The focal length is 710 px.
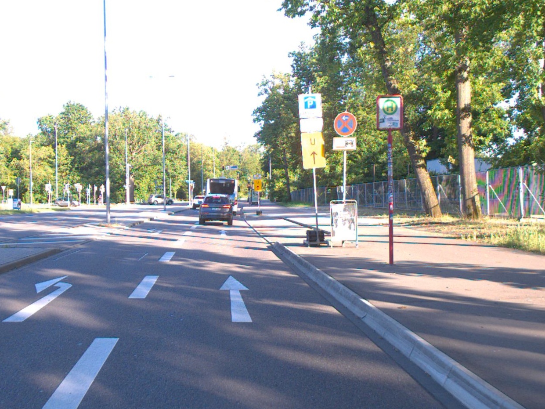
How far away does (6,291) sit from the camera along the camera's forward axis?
421 inches

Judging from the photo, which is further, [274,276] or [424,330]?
[274,276]

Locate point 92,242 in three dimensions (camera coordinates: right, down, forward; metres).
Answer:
(-5.67, 1.14, 22.08)

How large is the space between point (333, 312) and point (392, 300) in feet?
2.54

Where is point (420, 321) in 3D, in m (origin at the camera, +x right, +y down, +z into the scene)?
(1.55, 1.18, 7.66)

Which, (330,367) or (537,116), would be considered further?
(537,116)

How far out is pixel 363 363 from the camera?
6502 millimetres

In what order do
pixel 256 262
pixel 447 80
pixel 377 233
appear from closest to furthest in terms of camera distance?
pixel 256 262, pixel 377 233, pixel 447 80

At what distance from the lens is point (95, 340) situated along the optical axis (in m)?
7.14

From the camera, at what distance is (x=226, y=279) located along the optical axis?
40.9 ft

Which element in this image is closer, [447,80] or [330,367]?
[330,367]

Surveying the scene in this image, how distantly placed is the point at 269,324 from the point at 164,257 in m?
8.83

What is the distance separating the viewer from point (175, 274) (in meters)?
13.1

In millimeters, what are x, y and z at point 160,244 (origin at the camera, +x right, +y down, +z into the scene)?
(-3413, 1150, 21517)

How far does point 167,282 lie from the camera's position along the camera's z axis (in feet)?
39.3

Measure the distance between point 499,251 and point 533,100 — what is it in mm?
4956

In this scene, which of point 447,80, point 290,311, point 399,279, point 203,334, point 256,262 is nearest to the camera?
point 203,334

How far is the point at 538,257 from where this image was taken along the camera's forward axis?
45.8ft

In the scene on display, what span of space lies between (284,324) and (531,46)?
12.3 meters

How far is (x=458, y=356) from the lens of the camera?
6078mm

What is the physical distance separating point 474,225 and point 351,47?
10760 mm

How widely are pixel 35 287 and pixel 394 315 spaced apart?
5865mm

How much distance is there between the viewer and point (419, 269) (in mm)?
12272
